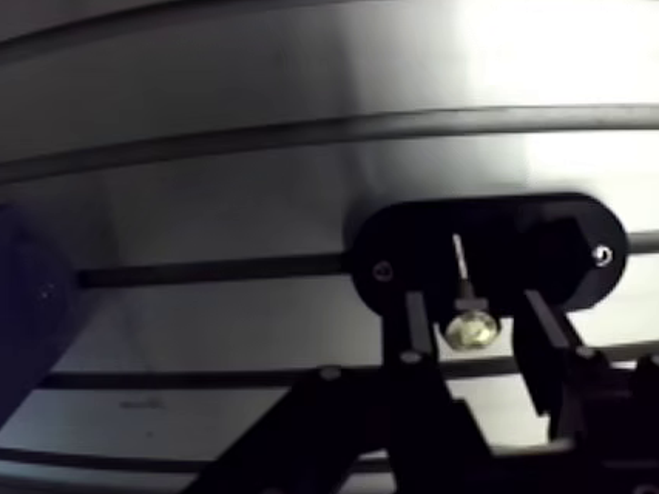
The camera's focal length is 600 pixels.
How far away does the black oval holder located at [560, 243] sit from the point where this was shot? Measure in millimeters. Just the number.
189
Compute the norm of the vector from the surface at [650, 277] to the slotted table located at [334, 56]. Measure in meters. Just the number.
0.151
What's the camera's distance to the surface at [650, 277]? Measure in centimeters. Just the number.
21.4
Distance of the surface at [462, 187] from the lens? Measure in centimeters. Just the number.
20.8
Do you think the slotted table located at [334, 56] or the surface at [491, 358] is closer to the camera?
slotted table located at [334, 56]
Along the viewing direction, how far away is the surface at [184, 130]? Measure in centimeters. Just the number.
21.0
